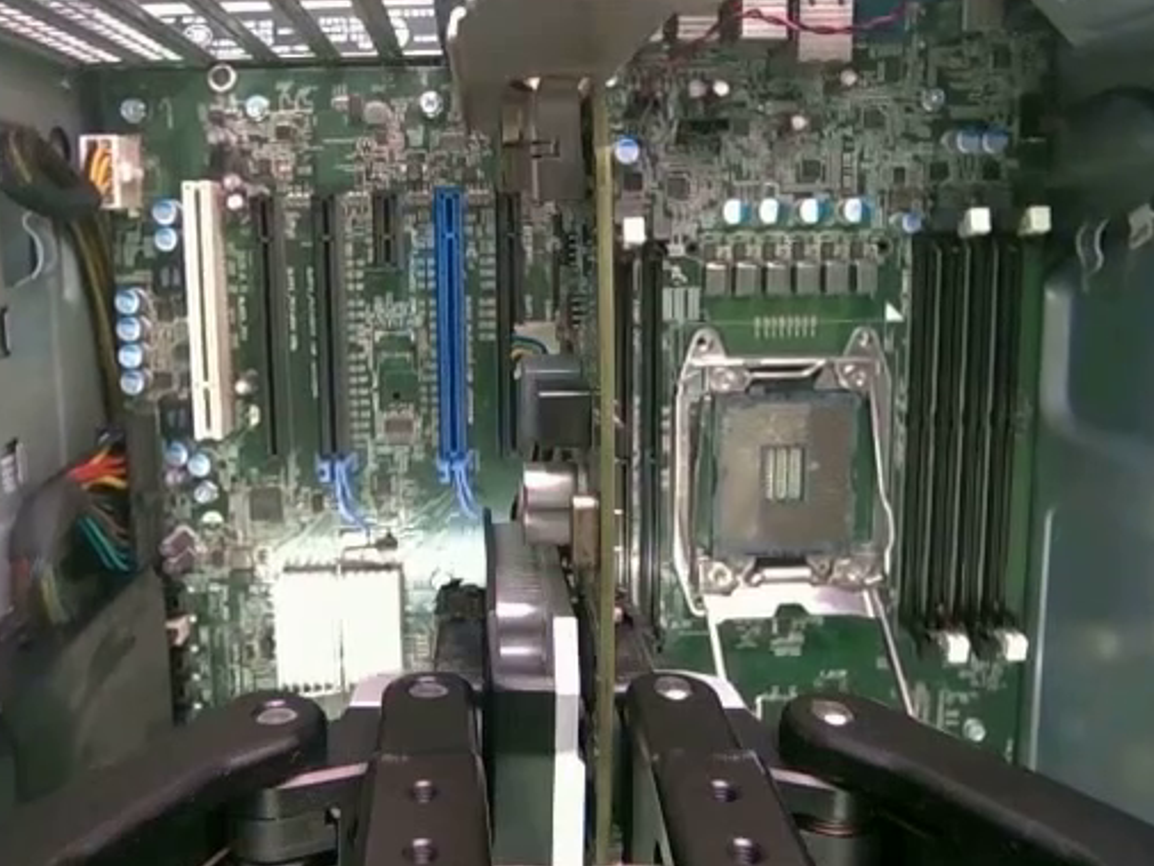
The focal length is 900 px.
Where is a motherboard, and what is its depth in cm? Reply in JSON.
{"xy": [346, 282], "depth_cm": 30.7}
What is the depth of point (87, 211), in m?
0.261
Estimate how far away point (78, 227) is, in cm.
28.9
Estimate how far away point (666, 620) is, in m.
0.319
